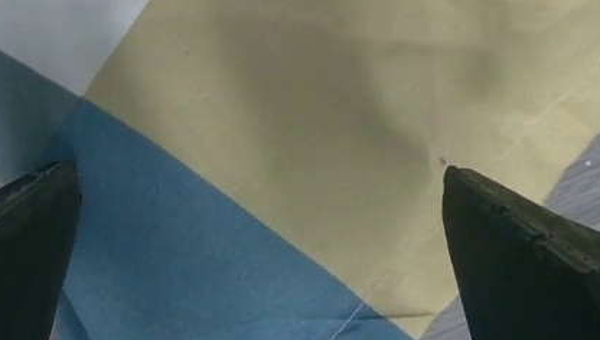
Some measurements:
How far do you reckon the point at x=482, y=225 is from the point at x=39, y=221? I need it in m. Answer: 0.088 metres
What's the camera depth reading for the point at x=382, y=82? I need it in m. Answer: 0.189 metres
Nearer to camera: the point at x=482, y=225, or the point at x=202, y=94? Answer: the point at x=482, y=225
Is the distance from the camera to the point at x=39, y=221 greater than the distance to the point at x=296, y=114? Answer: nope
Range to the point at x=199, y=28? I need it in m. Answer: 0.175 metres
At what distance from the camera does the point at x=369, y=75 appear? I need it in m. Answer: 0.187 metres
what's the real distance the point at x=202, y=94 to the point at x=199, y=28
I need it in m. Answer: 0.019 metres
